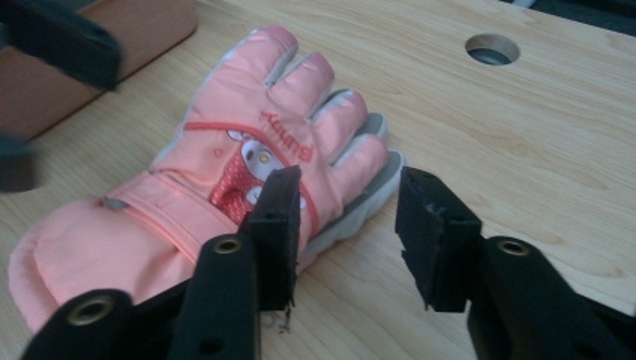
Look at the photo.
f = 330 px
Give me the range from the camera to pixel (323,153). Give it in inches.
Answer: 6.9 in
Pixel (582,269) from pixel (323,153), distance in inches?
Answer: 6.8 in
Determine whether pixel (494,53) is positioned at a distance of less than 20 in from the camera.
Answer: Yes
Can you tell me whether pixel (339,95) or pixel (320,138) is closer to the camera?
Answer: Pixel (320,138)
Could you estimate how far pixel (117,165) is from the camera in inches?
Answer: 10.4 in
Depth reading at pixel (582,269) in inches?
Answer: 7.7 in
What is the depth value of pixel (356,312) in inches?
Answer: 7.5 in
